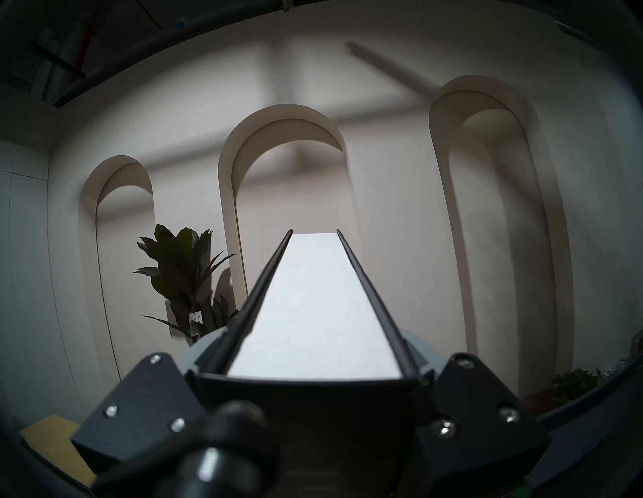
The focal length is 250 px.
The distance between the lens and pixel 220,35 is 1.5 meters.
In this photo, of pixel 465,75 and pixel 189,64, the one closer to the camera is pixel 465,75.
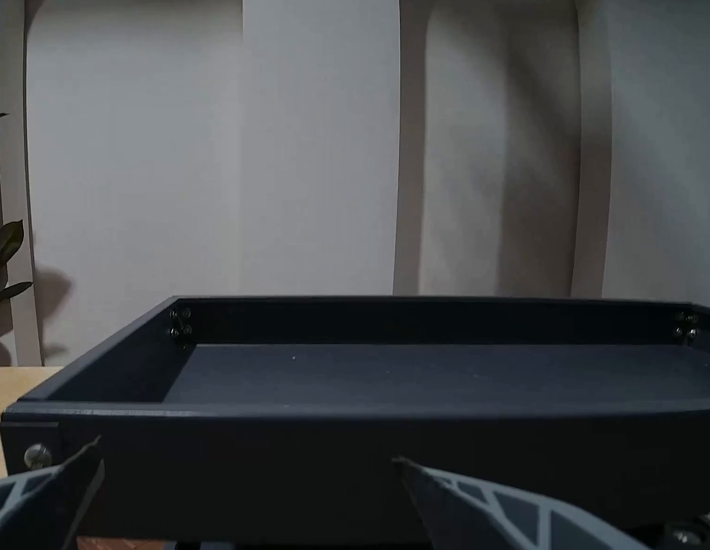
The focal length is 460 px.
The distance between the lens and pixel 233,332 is 0.5 meters.
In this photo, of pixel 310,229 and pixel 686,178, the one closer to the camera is pixel 310,229.
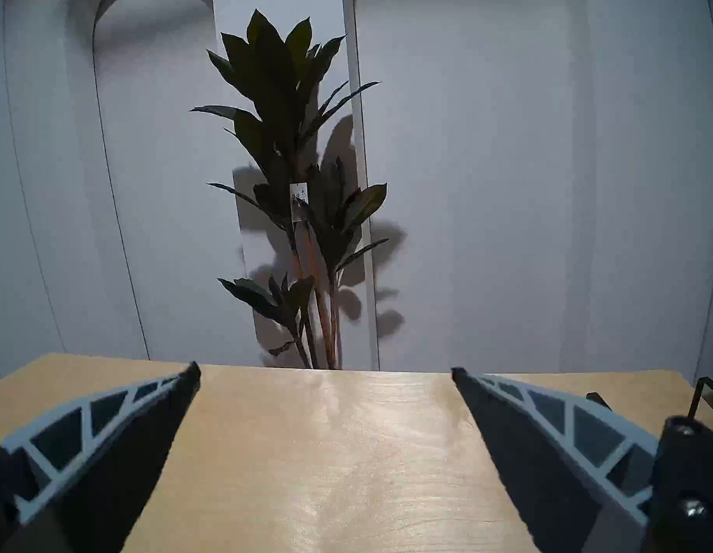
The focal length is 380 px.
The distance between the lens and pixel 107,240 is 1.7 meters.
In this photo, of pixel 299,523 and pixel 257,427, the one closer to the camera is pixel 299,523.
